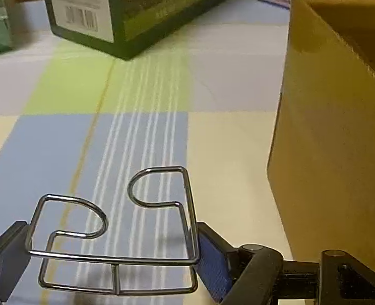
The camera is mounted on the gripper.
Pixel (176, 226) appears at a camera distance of 22.8 cm.
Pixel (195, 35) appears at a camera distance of 40.9 cm.
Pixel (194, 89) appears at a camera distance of 33.2 cm.
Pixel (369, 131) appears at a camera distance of 12.0 cm.
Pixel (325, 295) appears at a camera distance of 7.3 cm.
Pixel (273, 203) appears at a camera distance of 24.2 cm.
